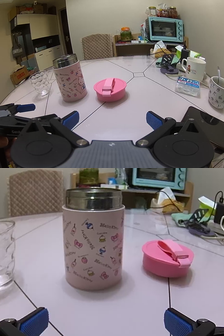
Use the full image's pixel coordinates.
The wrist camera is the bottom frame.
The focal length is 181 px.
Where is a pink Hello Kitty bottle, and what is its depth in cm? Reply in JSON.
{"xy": [93, 250], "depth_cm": 21.6}
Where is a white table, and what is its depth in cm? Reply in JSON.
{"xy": [100, 306], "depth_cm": 21.8}
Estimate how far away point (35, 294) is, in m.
0.23
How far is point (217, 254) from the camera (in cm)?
36.8
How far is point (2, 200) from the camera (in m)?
1.22
